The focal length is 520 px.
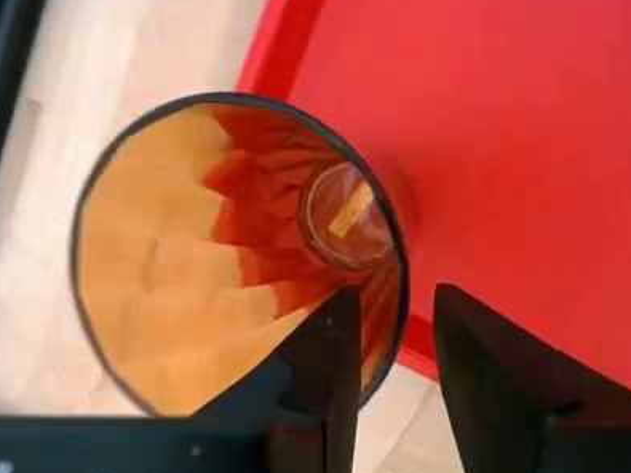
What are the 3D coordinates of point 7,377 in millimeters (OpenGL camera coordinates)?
(-212, -97, -373)

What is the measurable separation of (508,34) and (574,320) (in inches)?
5.80

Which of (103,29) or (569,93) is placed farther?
(103,29)

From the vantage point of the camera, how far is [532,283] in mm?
260

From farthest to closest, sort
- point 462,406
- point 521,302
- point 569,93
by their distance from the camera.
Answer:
point 521,302 → point 569,93 → point 462,406

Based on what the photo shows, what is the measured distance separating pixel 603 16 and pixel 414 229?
136mm

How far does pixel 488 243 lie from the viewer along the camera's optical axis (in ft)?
0.86

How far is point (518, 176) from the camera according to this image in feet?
0.83

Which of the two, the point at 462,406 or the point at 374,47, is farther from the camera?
the point at 374,47

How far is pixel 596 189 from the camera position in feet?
0.80

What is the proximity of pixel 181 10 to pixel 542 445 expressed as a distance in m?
0.30

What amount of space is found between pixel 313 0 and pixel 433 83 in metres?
0.07

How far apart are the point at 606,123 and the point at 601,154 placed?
0.01 metres

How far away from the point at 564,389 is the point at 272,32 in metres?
0.24

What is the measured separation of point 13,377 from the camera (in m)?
0.37

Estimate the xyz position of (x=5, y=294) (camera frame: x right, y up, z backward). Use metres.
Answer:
(-0.207, -0.039, -0.361)

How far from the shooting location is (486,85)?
0.823ft

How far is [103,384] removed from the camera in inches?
13.76

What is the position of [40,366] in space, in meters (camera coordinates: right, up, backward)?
(-0.185, -0.088, -0.363)

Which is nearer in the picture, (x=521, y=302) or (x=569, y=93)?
(x=569, y=93)

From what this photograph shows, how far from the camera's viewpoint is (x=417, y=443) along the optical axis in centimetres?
29.3

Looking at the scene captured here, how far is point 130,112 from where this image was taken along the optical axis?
0.31 metres

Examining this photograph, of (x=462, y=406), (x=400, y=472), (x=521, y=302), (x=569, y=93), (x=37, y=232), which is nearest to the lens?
(x=462, y=406)
